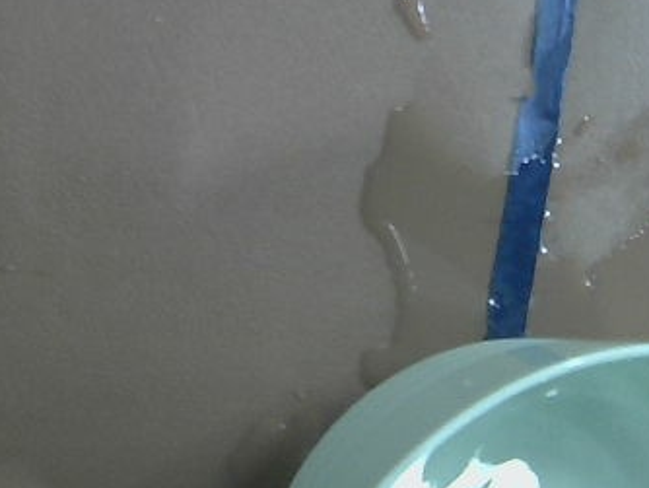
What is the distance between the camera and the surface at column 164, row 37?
The camera is separated from the surface at column 164, row 37 by 0.165 metres.
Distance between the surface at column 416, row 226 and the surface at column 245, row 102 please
The Euclidean distance from the surface at column 416, row 226 to the surface at column 245, row 102 measures 0.045 metres.
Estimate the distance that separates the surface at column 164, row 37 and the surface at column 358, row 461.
The real-world distance between the surface at column 164, row 37 and the surface at column 358, row 461 is approximately 0.084 metres.
